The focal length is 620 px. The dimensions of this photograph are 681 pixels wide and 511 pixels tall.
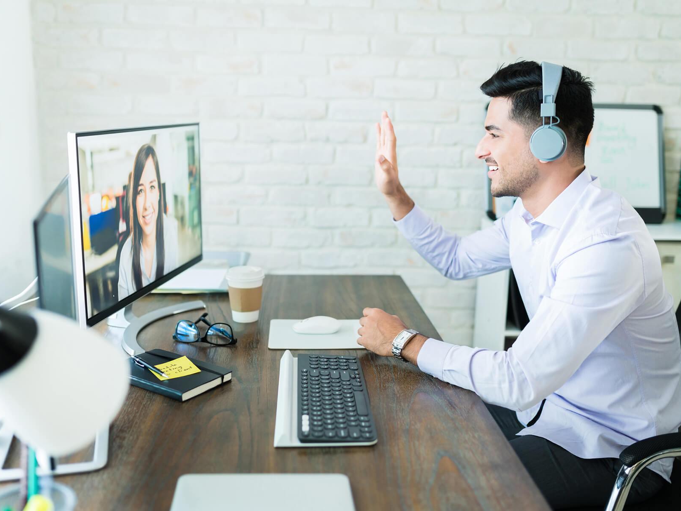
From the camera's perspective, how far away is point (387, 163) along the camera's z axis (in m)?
1.68

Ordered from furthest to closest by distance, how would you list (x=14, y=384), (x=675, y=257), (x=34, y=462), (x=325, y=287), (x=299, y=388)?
1. (x=675, y=257)
2. (x=325, y=287)
3. (x=299, y=388)
4. (x=34, y=462)
5. (x=14, y=384)

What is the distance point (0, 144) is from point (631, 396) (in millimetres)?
1811

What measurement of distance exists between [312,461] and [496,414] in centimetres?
77

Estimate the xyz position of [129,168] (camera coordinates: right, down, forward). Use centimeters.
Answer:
(-41, -17, 120)

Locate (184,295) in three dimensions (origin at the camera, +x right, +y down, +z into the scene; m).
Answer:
(-0.41, 0.10, 1.64)

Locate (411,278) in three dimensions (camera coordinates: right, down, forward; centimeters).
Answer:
(28, 9, 245)

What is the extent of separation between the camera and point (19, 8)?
6.66 ft

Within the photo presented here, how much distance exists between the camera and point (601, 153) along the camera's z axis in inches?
91.8

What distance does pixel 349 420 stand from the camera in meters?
0.93

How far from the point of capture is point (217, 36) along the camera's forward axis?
220 cm

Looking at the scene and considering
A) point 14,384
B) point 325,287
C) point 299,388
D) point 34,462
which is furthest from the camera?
point 325,287

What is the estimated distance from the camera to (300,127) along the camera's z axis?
230 cm

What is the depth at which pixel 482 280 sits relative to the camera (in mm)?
2399

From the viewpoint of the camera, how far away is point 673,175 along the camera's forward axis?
2435 millimetres

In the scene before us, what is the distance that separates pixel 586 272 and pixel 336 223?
1.36 metres

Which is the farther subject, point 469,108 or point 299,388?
point 469,108

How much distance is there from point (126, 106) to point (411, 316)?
138 centimetres

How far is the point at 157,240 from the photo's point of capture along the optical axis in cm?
136

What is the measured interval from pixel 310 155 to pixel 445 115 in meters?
0.53

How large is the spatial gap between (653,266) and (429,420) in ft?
1.82

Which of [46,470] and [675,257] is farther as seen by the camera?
[675,257]
